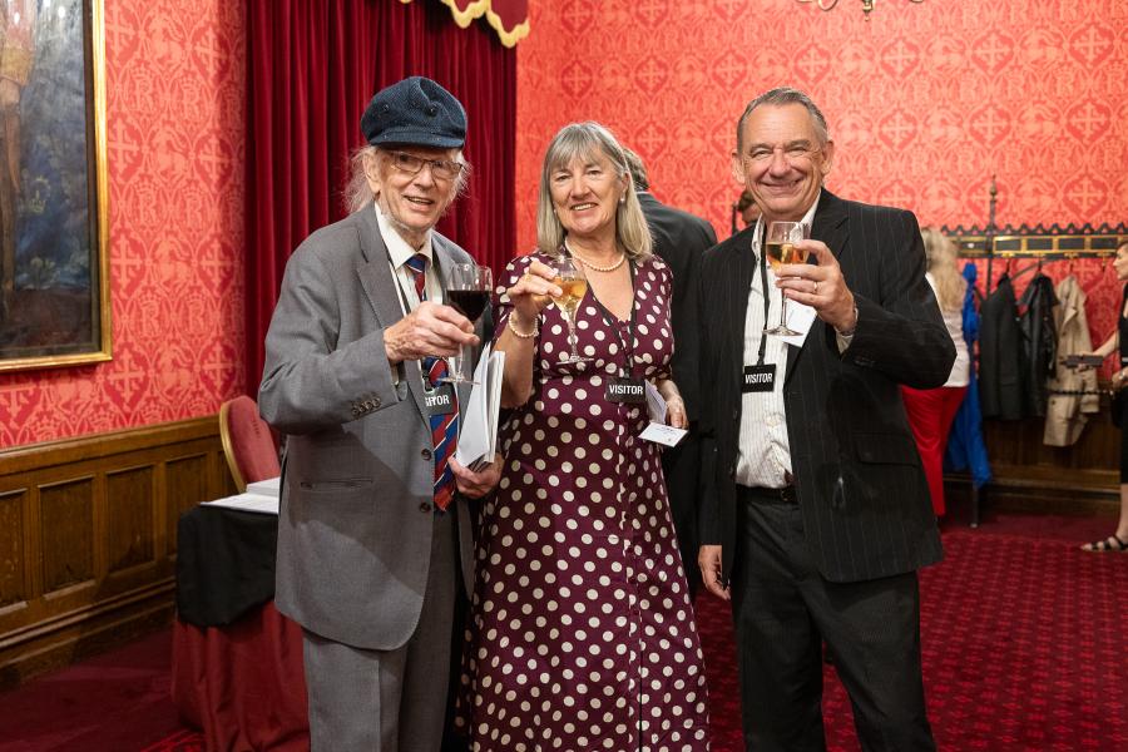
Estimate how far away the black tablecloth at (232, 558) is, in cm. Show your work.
Endpoints: (222, 506), (222, 627)
Real size ≈ 34.9 cm
Apparent size = 627 - 506 = 121 px
Focal length ≈ 1020 px
Distance from the camera = focal length × real size / apparent size = 1020 × 34.9 / 121 = 294.2 cm
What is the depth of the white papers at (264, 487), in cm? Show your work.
Endpoints: (246, 486), (279, 489)
Real size ≈ 10.5 cm
Apparent size = √((279 - 246)² + (489 - 486)²) = 33 px
Distance from the camera = focal length × real size / apparent size = 1020 × 10.5 / 33 = 324.5 cm
